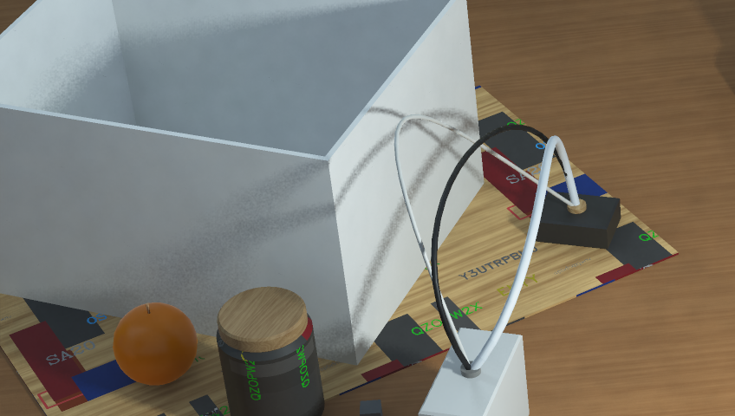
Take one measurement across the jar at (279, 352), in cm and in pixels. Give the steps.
Real size ≈ 8.1 cm
Endpoints: (220, 362), (315, 347)
Size in the image = sqrt((315 - 220)^2 + (362 - 347)^2) = 96 px
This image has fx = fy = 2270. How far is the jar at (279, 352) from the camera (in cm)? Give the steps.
Distance = focal length * real size / size in the image = 2270 * 8.1 / 96 = 191.5 cm
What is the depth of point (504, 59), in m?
2.439
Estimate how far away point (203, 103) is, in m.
2.337
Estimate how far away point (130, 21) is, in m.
2.316
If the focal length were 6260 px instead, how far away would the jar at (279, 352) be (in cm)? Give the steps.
Distance = focal length * real size / size in the image = 6260 * 8.1 / 96 = 528.2 cm
